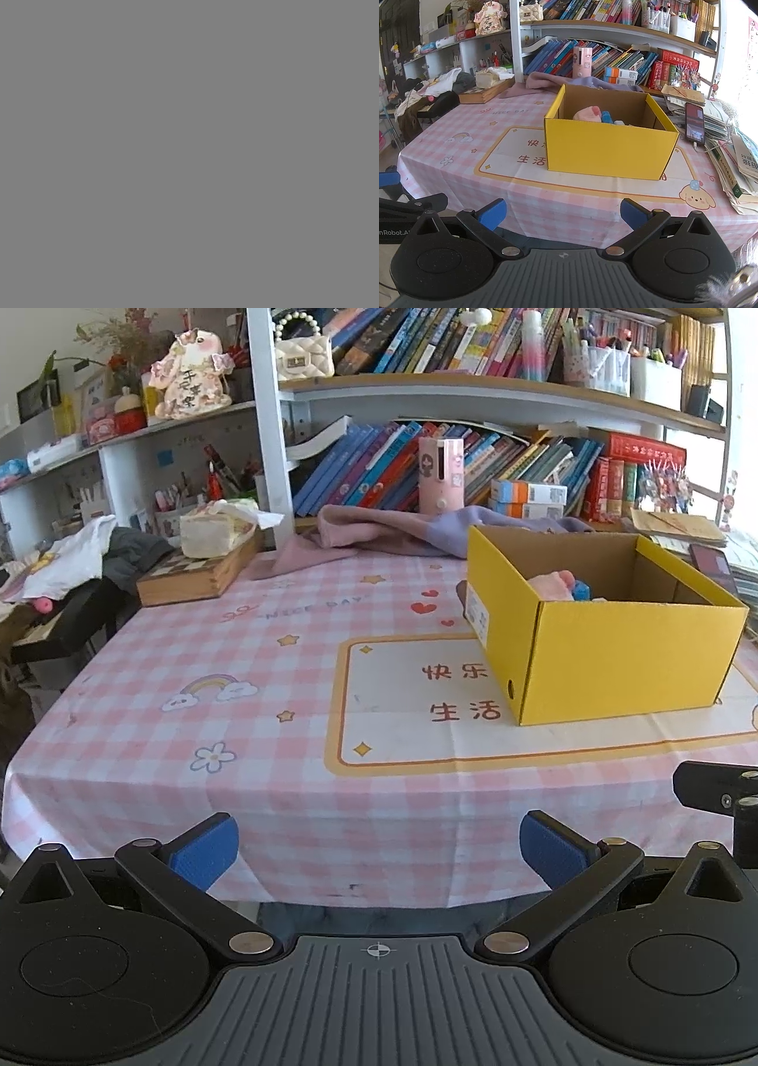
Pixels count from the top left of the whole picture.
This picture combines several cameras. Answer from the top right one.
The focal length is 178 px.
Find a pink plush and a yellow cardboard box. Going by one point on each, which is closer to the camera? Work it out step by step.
Pink plush: pixel (587, 114), depth ≈ 39.8 cm
Yellow cardboard box: pixel (610, 151), depth ≈ 30.9 cm
Comparison: 30.9 < 39.8
Closer: yellow cardboard box
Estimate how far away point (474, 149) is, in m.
0.42
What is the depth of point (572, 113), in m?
0.49
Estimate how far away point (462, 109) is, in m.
0.63
